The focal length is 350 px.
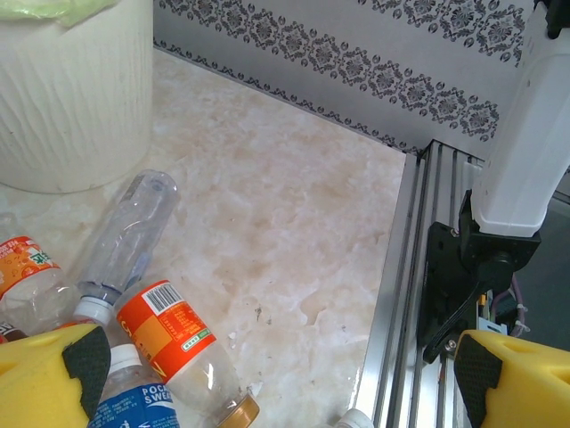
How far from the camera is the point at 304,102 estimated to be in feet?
2.338

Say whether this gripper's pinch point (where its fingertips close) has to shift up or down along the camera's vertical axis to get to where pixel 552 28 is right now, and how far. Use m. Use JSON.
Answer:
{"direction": "up", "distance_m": 0.152}

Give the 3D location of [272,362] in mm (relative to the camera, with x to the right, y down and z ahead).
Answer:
(-6, 151, 364)

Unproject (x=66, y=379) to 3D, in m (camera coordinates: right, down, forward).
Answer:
(-0.047, 0.036, 0.077)

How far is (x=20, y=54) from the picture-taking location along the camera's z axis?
0.904 ft

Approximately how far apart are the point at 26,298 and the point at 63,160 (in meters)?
0.154

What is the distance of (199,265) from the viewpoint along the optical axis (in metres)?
0.411

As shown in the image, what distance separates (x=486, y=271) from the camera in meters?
0.362

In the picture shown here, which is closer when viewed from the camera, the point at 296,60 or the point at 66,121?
the point at 66,121

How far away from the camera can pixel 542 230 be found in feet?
1.896

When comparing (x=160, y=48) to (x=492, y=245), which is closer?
(x=492, y=245)

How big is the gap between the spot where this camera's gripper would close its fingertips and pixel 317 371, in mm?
305

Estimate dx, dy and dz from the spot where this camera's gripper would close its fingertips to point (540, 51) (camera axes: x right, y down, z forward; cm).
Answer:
(17.6, -14.6, 14.1)

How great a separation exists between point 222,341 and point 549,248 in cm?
53.5

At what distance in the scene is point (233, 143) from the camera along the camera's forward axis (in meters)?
0.547

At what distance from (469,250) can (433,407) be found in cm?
17.3

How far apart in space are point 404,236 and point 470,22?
0.334 metres

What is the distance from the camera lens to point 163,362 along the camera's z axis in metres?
0.295

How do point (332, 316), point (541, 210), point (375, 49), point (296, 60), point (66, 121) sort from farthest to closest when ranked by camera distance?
point (296, 60) → point (375, 49) → point (332, 316) → point (66, 121) → point (541, 210)

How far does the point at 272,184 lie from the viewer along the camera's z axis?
512 millimetres

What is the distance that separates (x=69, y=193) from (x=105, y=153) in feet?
0.248

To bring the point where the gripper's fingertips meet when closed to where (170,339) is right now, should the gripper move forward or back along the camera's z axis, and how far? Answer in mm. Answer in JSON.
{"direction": "forward", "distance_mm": 205}

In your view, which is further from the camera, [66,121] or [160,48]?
[160,48]

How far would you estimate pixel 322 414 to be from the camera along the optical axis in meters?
0.344

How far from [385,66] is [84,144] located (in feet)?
1.610

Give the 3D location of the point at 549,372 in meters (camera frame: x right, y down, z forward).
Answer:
(0.053, 0.030, 0.068)

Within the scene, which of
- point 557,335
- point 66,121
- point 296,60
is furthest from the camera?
point 296,60
